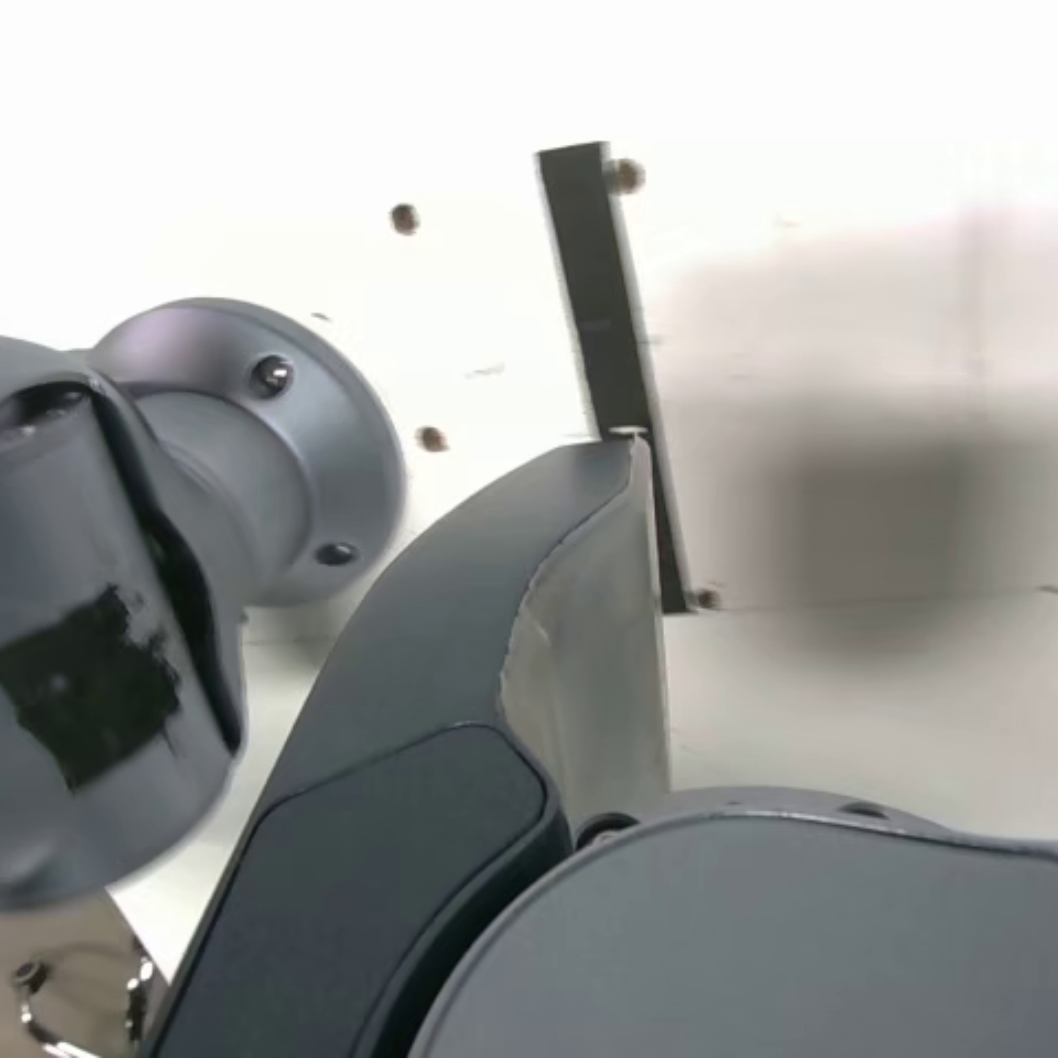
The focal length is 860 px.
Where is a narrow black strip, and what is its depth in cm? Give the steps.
Pixel: (594, 258)
Opposite edges: (587, 387), (650, 374)
Apparent span = √((650 − 587)² + (387 − 374)²) = 64 px
Real span ≈ 1.9 cm
Depth = focal length × real span ÷ apparent span = 860 × 1.9 ÷ 64 = 25.5 cm
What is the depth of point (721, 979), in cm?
5.3
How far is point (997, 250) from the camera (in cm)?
22.7
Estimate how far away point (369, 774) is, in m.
0.07
